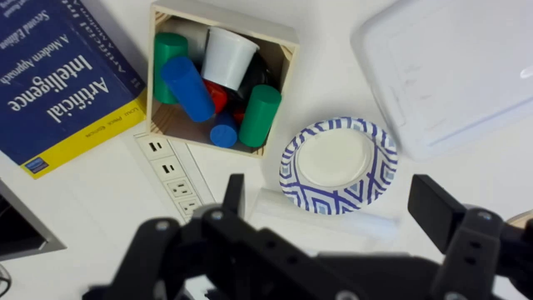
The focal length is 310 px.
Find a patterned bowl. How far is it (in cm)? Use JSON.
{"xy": [333, 160], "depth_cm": 41.7}
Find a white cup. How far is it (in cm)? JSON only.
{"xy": [230, 58], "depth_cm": 27.0}
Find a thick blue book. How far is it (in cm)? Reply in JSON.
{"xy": [58, 79], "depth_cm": 30.9}
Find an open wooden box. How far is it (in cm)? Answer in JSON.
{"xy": [225, 18], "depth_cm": 28.0}
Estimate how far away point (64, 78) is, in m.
0.308
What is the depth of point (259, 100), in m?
0.275
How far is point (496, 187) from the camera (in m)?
0.451
